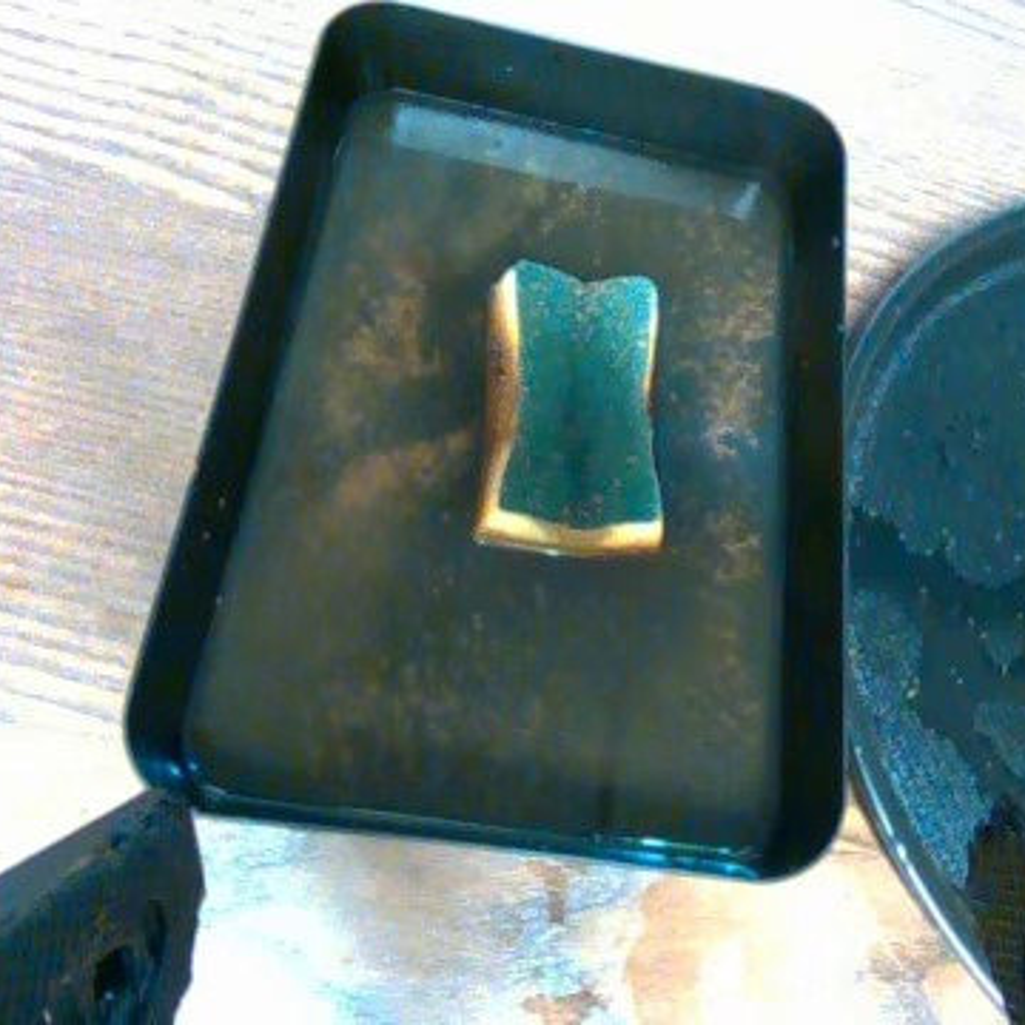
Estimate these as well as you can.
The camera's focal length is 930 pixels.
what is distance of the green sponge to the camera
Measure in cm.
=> 27.4 cm
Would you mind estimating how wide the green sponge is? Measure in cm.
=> 5.0 cm
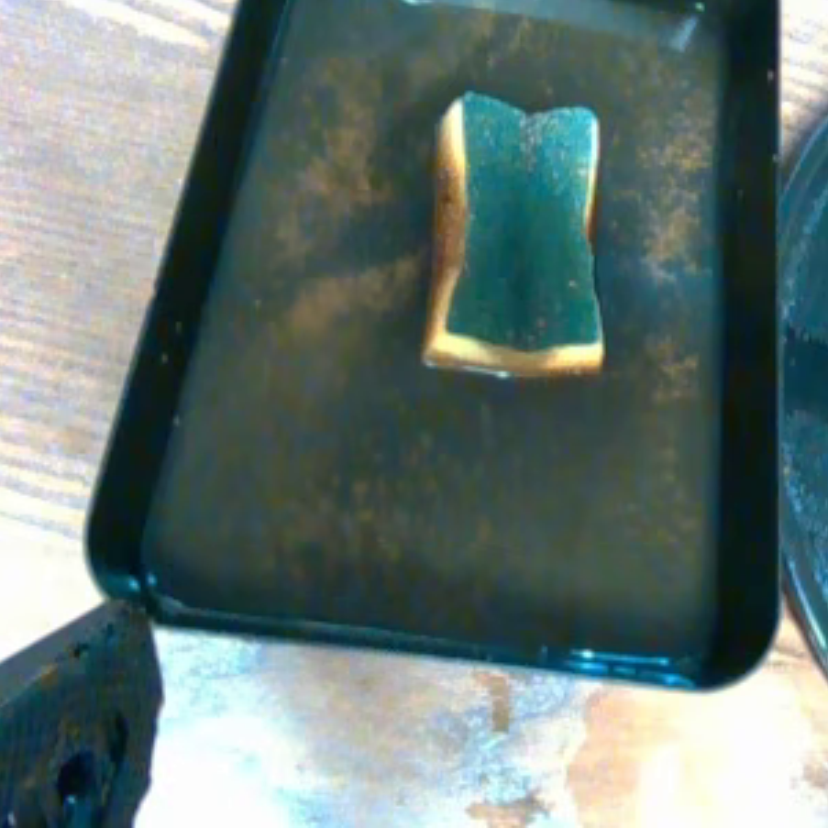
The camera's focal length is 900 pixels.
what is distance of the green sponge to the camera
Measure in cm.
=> 29.3 cm
